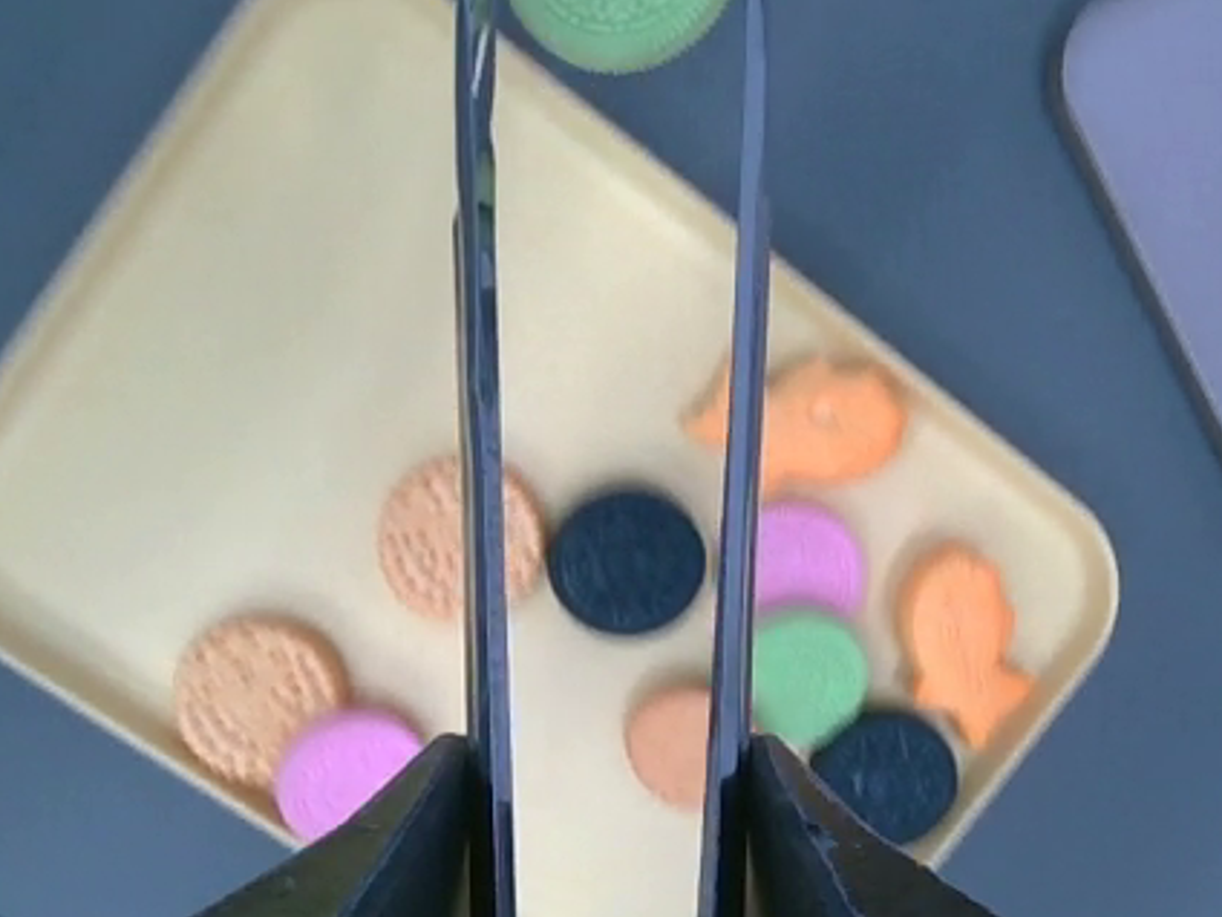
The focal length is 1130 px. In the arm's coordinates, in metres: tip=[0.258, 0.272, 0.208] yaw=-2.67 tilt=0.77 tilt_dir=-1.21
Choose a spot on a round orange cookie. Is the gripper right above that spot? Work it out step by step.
Round orange cookie: at (255, 679)
Going straight down, the gripper lands at: (547, 598)
Offset right in the image ≈ -0.085 m
Offset up in the image ≈ -0.023 m
Image right, in the arm's axes = (cos(yaw), sin(yaw)) = (cos(-2.67), sin(-2.67)) = (-0.891, -0.454)
Image up, in the arm's axes = (-sin(yaw), cos(yaw)) = (0.454, -0.891)
Move = offset right * image right + offset up * image up = -0.085 * (-0.891, -0.454) + (-0.023) * (0.454, -0.891) = (0.065, 0.059) m
Target = tip + move = (0.258, 0.272) + (0.065, 0.059) = (0.323, 0.331) m
Distance to move = sqrt(0.065^2 + 0.059^2) = 0.088 m
Lined up (within 0.02 m)? 0.088 >= 0.02, so no
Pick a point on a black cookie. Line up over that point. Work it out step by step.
Black cookie: at (626, 557)
Going straight down, the gripper lands at: (547, 598)
Offset right in the image ≈ 0.023 m
Offset up in the image ≈ 0.012 m
Image right, in the arm's axes = (cos(yaw), sin(yaw)) = (cos(-2.67), sin(-2.67)) = (-0.891, -0.454)
Image up, in the arm's axes = (-sin(yaw), cos(yaw)) = (0.454, -0.891)
Move = offset right * image right + offset up * image up = 0.023 * (-0.891, -0.454) + 0.012 * (0.454, -0.891) = (-0.015, -0.021) m
Target = tip + move = (0.258, 0.272) + (-0.015, -0.021) = (0.243, 0.251) m
Distance to move = sqrt((-0.015)^2 + (-0.021)^2) = 0.026 m
Lined up before moving (within 0.02 m)? 0.026 >= 0.02, so no
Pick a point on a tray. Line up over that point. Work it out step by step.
Tray: at (180, 451)
Going straight down, the gripper lands at: (547, 598)
Offset right in the image ≈ -0.105 m
Offset up in the image ≈ 0.042 m
Image right, in the arm's axes = (cos(yaw), sin(yaw)) = (cos(-2.67), sin(-2.67)) = (-0.891, -0.454)
Image up, in the arm's axes = (-sin(yaw), cos(yaw)) = (0.454, -0.891)
Move = offset right * image right + offset up * image up = -0.105 * (-0.891, -0.454) + 0.042 * (0.454, -0.891) = (0.113, 0.010) m
Target = tip + move = (0.258, 0.272) + (0.113, 0.010) = (0.371, 0.282) m
Distance to move = sqrt(0.113^2 + 0.010^2) = 0.113 m
Lined up before moving (within 0.02 m)? 0.113 >= 0.02, so no
